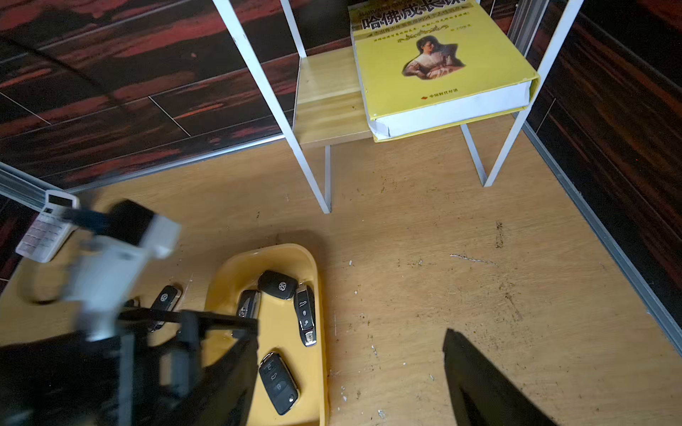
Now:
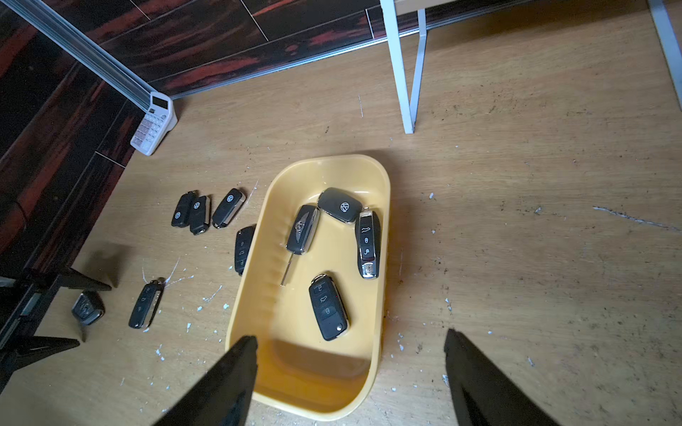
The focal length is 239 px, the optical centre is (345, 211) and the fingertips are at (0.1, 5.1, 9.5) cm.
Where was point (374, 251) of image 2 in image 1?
[312, 320]
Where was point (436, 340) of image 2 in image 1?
[369, 382]
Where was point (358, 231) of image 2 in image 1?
[296, 305]
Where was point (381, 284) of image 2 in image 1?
[320, 348]
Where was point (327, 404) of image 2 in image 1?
out of view
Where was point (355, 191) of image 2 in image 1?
[289, 270]
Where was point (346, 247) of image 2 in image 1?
[288, 321]
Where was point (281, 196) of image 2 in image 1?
[221, 288]
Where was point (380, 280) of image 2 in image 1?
[319, 345]
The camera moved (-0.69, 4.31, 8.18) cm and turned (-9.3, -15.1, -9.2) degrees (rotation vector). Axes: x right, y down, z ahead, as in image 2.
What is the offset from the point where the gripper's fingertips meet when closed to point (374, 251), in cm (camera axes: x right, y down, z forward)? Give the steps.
Match in image 1: (312, 320)
Lens distortion: small, but non-square pixels can throw off triangulation
Depth by eye ≈ 28.1 cm
Right of the camera ≈ 3.4 cm
Down from the camera ≈ 4.4 cm
Offset = (right, down, depth) - fingertips = (3.4, 4.4, 28.1) - (0.1, 5.1, 9.5) = (3.3, -0.7, 18.6) cm
Between the fingers? no
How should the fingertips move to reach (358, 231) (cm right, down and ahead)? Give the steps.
Match in image 1: (296, 305)
Lens distortion: small, but non-square pixels can throw off triangulation
Depth by eye ≈ 30.0 cm
Right of the camera = (x - centre x) × depth / focal length = (358 - 345) × 30.0 / 239 = 1.6 cm
Down from the camera = (y - centre y) × depth / focal length = (231 - 211) × 30.0 / 239 = 2.5 cm
Offset = (right, down, depth) - fingertips = (1.6, 2.5, 30.0) - (0.1, 5.1, 9.5) = (1.5, -2.6, 20.5) cm
Between the fingers? no
